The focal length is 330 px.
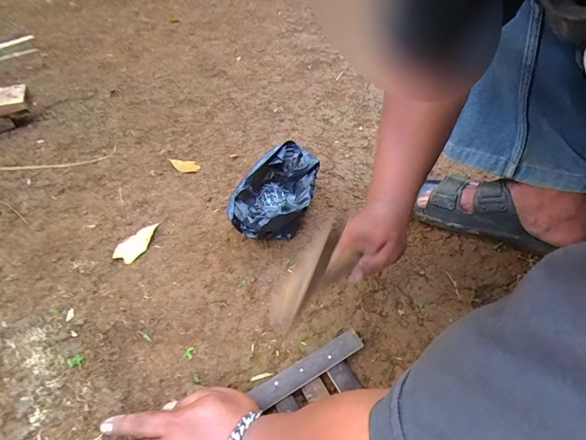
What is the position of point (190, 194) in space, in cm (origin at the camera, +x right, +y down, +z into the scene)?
(-20.6, -5.0, 65.7)

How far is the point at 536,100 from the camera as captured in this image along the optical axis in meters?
0.44

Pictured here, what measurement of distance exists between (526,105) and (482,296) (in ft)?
0.90

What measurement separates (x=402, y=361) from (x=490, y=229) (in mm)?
272

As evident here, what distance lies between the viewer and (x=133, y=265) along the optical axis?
21.34 inches

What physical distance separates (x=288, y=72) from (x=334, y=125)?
1.188ft

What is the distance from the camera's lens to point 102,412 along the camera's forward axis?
15.06 inches

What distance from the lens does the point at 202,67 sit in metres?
1.10

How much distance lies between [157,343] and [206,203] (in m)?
0.28

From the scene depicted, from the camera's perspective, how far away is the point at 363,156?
2.402 ft

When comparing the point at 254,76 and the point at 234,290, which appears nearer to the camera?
the point at 234,290

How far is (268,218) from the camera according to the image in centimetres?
49.4

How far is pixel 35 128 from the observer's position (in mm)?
841

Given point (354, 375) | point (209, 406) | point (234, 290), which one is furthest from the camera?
point (234, 290)

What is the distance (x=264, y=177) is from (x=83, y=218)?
346 mm

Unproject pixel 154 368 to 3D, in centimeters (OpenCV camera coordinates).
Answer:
(-17.8, 19.1, 42.2)

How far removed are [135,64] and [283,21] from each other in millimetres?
685

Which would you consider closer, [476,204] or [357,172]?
[476,204]

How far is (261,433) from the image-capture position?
11.22 inches

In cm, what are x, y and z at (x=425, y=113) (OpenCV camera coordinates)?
(15.6, -12.5, 38.5)

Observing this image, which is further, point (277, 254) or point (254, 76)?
point (254, 76)

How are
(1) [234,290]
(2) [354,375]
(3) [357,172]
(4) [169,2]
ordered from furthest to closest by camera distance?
(4) [169,2], (3) [357,172], (1) [234,290], (2) [354,375]

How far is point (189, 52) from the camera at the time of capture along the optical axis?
1197mm
